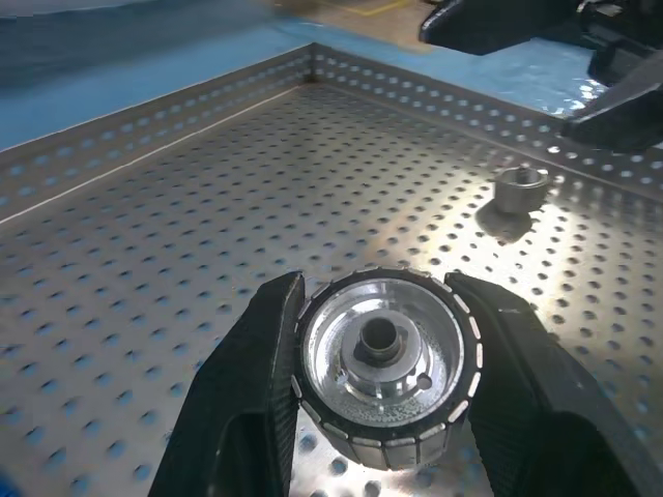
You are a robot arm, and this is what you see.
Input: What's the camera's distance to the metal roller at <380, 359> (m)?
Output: 0.075 meters.
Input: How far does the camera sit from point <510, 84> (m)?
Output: 0.496 meters.
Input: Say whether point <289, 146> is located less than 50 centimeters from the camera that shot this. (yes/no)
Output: Yes.
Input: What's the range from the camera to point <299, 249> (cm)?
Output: 24.9 centimeters.
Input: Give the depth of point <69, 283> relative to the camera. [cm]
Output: 21.5 centimeters.
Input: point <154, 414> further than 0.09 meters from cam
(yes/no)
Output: Yes.
